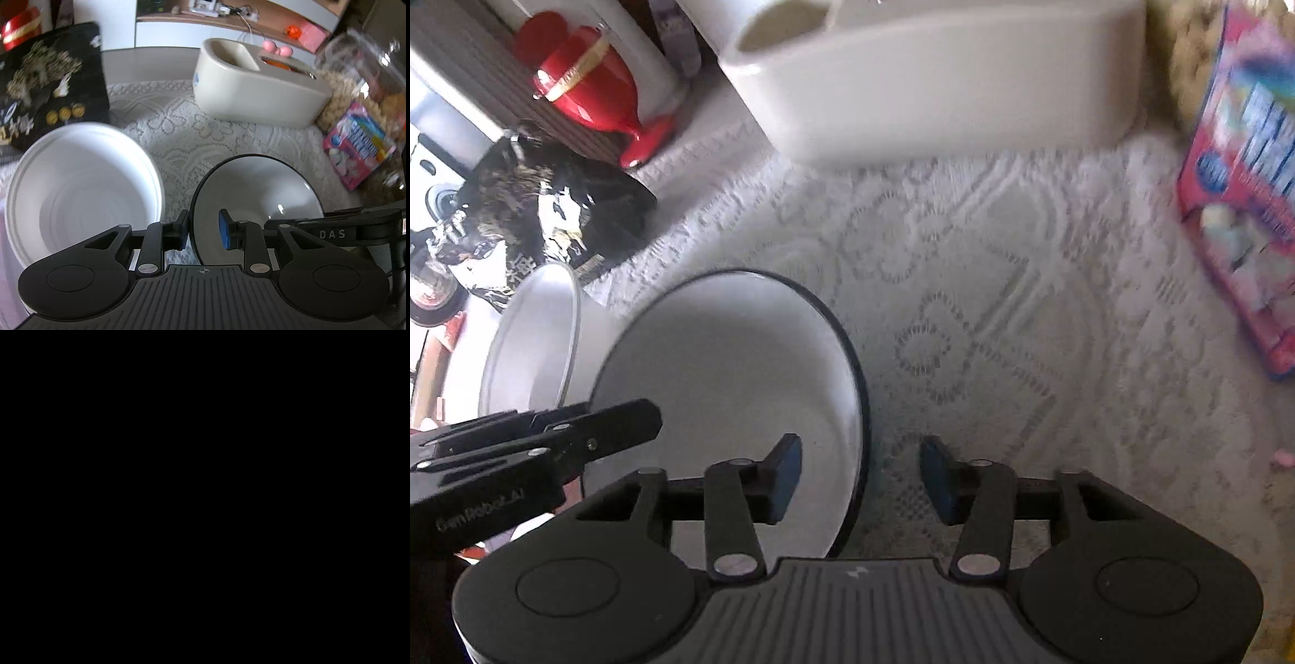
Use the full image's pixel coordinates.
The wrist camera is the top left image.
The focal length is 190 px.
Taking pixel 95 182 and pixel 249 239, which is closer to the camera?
pixel 249 239

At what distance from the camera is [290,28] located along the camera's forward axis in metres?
1.39

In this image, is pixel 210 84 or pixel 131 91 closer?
pixel 210 84

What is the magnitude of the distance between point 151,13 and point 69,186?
142.6 centimetres

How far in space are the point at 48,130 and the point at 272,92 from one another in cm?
31.3

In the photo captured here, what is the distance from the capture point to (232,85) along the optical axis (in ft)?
0.78

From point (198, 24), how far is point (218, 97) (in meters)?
1.25

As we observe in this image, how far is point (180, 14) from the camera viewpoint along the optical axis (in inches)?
41.94

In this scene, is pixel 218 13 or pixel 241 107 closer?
pixel 241 107

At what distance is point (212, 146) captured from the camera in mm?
270

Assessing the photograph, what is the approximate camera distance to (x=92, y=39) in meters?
0.14

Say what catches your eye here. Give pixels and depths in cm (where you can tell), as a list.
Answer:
- black snack bag (48, 84)
- plain white bowl (81, 182): 19.0 cm
- cream ceramic container (254, 86): 23.6 cm
- dark-rimmed bowl (256, 188): 19.8 cm
- pink candy box (360, 149): 26.1 cm

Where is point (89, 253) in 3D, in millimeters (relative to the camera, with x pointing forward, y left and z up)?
(61, 47, -35)

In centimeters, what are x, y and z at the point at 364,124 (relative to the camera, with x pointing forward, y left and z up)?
(24.0, -28.5, 7.8)

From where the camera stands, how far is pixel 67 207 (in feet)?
0.59

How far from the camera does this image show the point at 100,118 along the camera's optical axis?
0.690 ft

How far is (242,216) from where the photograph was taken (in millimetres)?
203

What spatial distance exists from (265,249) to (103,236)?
0.07 metres
